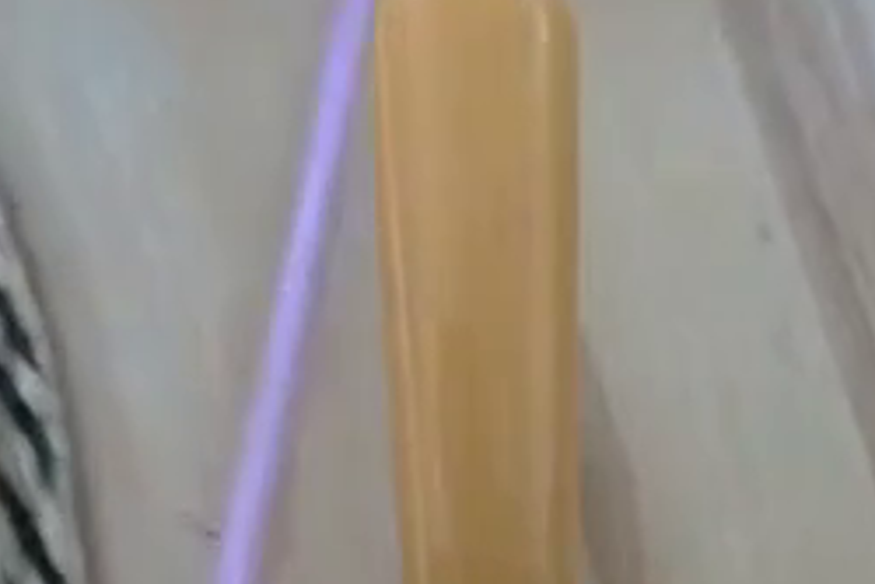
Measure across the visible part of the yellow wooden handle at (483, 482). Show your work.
Real span ≈ 1.6 cm
Edge pixels: (397, 482), (575, 482)
Apparent span = 575 − 397 = 178 px
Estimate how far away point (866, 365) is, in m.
0.182
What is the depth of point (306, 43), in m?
0.195
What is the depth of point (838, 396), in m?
0.181
